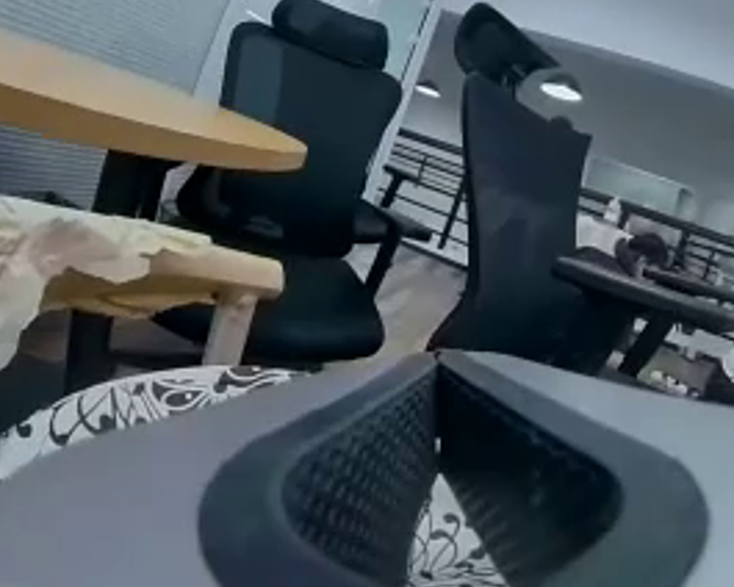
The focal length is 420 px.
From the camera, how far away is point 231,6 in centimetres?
136.5

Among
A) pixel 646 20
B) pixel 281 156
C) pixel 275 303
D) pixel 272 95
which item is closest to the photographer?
pixel 281 156

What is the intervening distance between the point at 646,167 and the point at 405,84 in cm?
336.3

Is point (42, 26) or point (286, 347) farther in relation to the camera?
point (42, 26)

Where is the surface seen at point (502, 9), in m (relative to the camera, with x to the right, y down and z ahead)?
(1.098, -2.252, 2.713)

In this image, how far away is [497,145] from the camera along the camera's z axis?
0.749 m

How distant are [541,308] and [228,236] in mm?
775

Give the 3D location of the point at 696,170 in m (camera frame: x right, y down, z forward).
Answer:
(4.014, -1.221, 4.044)

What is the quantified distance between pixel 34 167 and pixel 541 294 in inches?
57.61

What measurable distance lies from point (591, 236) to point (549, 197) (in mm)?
1335

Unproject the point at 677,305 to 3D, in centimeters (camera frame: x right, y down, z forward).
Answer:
(33.3, 3.6, 40.1)

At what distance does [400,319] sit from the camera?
2.122 meters

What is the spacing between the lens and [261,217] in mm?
1110

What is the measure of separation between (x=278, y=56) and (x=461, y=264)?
8.794 feet

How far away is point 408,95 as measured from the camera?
3.152 meters

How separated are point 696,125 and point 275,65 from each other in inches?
209.12

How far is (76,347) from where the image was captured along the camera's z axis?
27.60 inches

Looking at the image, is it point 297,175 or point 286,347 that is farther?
point 297,175

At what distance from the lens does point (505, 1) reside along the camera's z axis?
268.4 centimetres

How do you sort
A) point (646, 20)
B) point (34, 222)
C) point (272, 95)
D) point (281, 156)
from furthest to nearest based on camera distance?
point (646, 20), point (272, 95), point (281, 156), point (34, 222)

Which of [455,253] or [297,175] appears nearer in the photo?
[297,175]

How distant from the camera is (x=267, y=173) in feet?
3.486

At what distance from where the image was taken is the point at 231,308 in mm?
298
